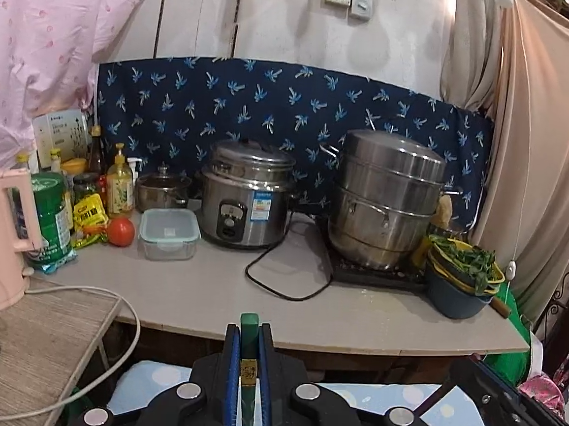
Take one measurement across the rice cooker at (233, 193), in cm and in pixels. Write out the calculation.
Physical size ≈ 23.2 cm
Endpoints: (202, 191), (291, 197)
Size in pixels = sqrt((291 - 202)^2 + (197 - 191)^2) = 89 px
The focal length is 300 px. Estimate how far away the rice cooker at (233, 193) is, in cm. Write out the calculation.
Depth = focal length * physical size / size in pixels = 300 * 23.2 / 89 = 78.2 cm
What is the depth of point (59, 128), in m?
0.756
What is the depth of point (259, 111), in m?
0.894
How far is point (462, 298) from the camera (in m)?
0.599
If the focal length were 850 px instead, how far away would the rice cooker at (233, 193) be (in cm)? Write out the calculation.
Depth = focal length * physical size / size in pixels = 850 * 23.2 / 89 = 221.6 cm
